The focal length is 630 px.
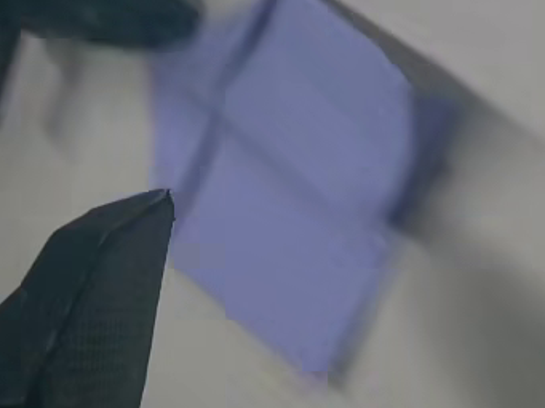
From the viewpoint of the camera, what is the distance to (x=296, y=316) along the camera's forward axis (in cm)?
16.0

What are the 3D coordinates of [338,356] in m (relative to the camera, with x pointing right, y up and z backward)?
(0.016, -0.036, -0.152)

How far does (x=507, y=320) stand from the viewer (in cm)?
12.7

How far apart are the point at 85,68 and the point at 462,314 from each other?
185 mm

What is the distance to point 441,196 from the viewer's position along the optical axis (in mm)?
141

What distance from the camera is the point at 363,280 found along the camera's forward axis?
0.148 m

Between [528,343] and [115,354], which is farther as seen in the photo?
[528,343]

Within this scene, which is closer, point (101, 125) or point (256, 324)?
point (256, 324)

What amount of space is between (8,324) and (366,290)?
94mm

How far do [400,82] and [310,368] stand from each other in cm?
7.2

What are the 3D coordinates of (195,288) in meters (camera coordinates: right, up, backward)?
(-0.022, -0.024, -0.190)

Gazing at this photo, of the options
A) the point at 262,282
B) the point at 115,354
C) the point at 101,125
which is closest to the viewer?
the point at 115,354

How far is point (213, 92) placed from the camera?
0.638 feet

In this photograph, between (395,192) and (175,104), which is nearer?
(395,192)

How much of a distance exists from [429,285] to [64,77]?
0.187 meters

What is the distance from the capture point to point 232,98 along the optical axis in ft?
0.611

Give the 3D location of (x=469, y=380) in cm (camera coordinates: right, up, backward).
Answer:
(4.1, -3.6, -13.1)

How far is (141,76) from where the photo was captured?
0.228 meters

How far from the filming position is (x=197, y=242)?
0.191 m

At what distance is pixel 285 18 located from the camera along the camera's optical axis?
17.2 centimetres

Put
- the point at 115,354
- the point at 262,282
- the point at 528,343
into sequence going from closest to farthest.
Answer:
the point at 115,354 → the point at 528,343 → the point at 262,282

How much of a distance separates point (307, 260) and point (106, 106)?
0.120 meters

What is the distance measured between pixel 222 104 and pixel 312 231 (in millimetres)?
54
